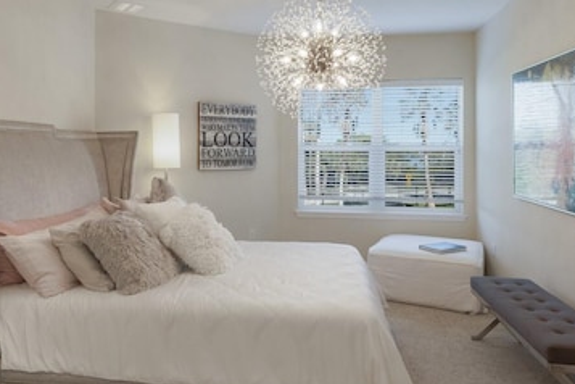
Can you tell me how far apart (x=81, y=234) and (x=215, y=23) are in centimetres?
302

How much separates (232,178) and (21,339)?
3.19 m

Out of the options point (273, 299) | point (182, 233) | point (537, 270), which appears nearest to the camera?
point (273, 299)

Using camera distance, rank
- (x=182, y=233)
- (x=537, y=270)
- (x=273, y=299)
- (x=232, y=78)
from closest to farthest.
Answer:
(x=273, y=299)
(x=182, y=233)
(x=537, y=270)
(x=232, y=78)

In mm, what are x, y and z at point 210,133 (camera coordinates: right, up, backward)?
(-808, 617, -5049)

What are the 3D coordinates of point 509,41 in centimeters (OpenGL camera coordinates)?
(188, 129, -422)

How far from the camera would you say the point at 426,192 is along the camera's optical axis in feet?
18.5

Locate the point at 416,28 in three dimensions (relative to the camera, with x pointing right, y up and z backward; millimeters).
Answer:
(1338, 1720, -5122)

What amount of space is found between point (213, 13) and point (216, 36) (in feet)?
1.99

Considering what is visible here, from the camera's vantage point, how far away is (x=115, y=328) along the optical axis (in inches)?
89.4

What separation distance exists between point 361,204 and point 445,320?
1.85 m

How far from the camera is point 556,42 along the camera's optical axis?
3322mm

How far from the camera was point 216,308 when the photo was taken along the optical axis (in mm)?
2275

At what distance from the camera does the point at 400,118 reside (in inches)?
220

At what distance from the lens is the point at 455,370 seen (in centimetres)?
328

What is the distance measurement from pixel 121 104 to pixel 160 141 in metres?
0.53

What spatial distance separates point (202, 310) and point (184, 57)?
129 inches

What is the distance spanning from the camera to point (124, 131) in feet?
14.0

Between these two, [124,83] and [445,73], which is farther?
[445,73]

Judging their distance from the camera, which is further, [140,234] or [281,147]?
[281,147]

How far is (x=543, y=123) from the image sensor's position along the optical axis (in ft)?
11.5

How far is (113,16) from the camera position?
4365mm

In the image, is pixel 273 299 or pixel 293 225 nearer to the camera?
pixel 273 299
